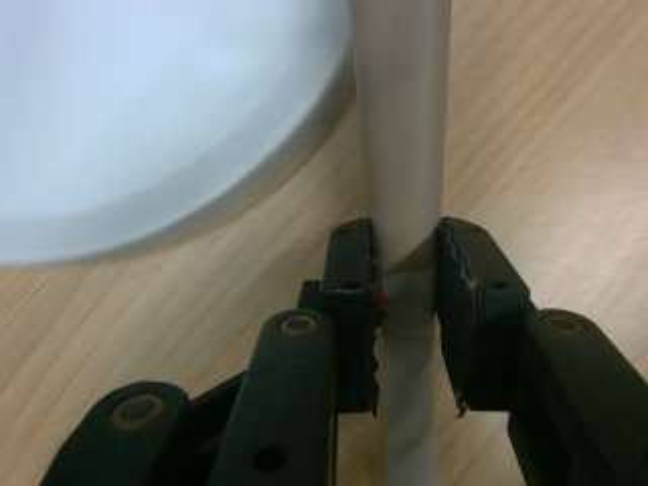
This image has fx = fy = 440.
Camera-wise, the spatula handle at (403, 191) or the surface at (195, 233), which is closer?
the spatula handle at (403, 191)
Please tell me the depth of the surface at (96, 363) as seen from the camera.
139 millimeters
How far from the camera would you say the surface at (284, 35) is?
126 millimeters
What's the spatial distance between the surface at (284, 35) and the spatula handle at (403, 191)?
71 millimeters
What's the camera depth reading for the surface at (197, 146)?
128 millimeters
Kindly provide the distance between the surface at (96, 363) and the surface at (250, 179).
73 millimeters
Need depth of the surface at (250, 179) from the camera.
126 millimeters
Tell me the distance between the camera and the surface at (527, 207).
120 millimeters
